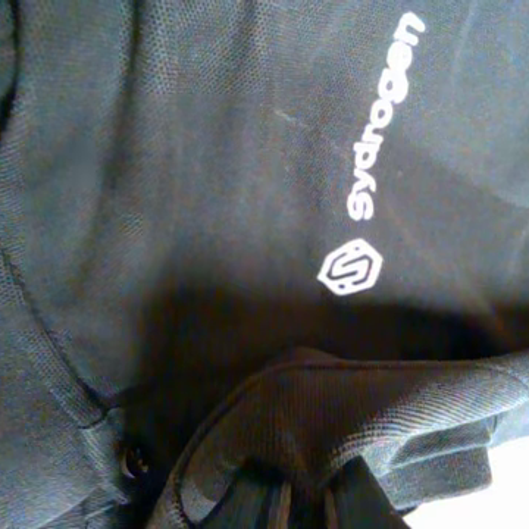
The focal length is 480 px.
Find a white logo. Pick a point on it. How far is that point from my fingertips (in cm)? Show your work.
Where the fingertips would meet: pixel (304, 435), depth ≈ 9.5 cm
White logo: pixel (351, 271), depth ≈ 17.2 cm
Ahead = object depth - fingertip depth = 17.2 - 9.5 = 7.7 cm
Right of the fingertips ≈ 1.6 cm
Down from the fingertips ≈ -3.2 cm
Straight-line distance = √(ahead² + right² + down²) = √(7.7² + 1.6² + (-3.2)²) = 8.5 cm
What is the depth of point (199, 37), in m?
0.12
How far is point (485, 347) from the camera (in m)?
0.23
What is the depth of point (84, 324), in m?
0.13
